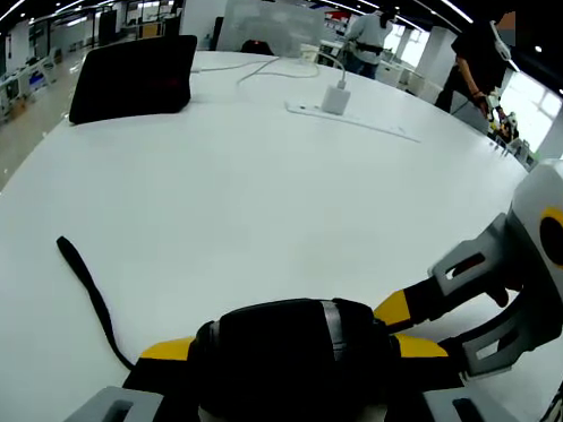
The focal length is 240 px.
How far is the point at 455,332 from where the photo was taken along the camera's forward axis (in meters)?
0.164

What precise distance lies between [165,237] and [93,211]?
0.320ft

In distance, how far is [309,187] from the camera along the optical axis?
266 millimetres

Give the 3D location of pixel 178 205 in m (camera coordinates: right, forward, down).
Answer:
(-0.098, 0.214, -0.007)

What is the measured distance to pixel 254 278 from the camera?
178 mm

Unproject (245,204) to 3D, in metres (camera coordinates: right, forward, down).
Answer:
(-0.035, 0.230, -0.007)

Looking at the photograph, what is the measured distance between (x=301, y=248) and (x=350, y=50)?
10.343 feet

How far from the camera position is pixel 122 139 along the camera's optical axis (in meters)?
0.278

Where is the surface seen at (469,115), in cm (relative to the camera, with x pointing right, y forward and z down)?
(110.1, 102.2, -60.5)

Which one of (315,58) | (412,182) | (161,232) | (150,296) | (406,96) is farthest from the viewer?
(406,96)

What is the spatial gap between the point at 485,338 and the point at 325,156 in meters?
0.283

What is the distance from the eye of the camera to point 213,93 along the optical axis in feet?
1.403

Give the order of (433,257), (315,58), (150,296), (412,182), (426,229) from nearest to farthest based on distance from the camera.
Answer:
(150,296), (433,257), (426,229), (412,182), (315,58)

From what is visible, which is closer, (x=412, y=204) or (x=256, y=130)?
(x=412, y=204)

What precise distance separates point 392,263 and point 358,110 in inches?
16.67

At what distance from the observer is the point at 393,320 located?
0.414 ft

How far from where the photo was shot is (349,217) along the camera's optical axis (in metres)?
0.243

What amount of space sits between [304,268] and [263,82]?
1.635 feet

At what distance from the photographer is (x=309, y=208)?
242 mm

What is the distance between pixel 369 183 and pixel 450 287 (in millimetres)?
202

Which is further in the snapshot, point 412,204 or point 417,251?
point 412,204

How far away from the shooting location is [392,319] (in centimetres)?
12.7

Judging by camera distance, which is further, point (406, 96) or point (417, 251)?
point (406, 96)
